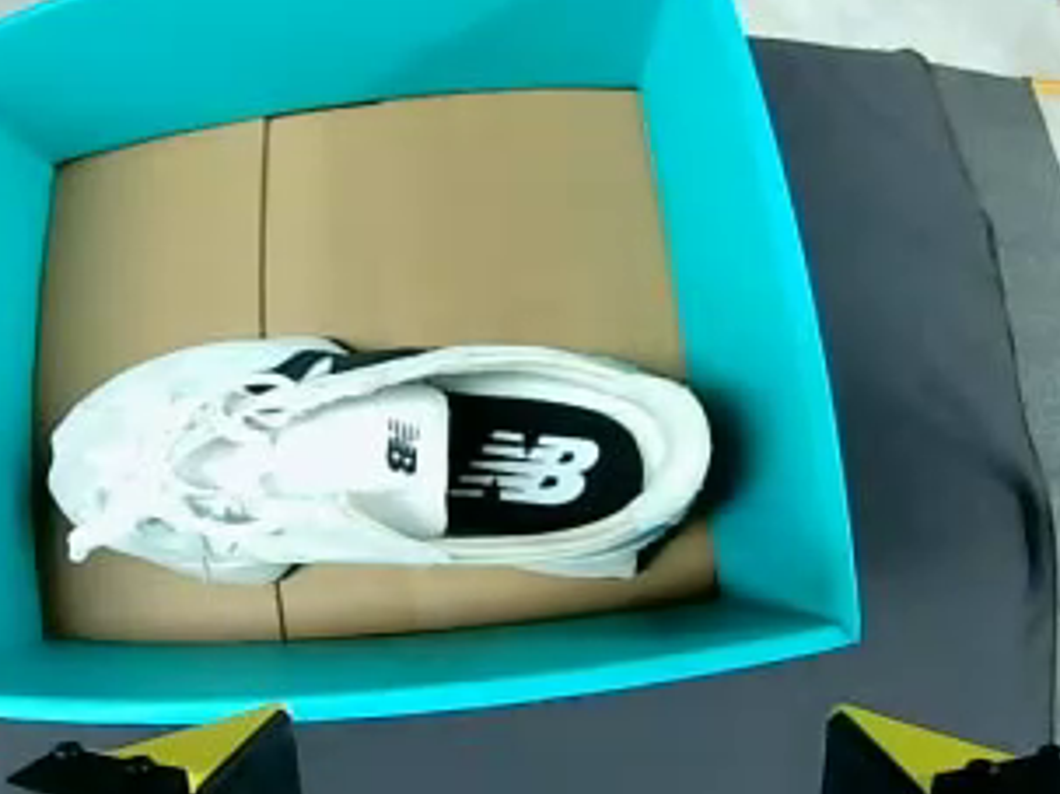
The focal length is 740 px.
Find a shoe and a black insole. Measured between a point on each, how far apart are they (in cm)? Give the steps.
Shoe: pixel (225, 463), depth ≈ 25.5 cm
Black insole: pixel (536, 466), depth ≈ 30.2 cm
Offset in the image plane ≈ 11.5 cm
Depth offset = 30.2 − 25.5 = 4.7 cm
Total distance = √(offset in the image plane² + depth offset²) = √(11.5² + 4.7²) = 12.4 cm
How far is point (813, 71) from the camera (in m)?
0.40
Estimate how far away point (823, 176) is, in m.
0.39
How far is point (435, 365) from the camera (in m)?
0.26
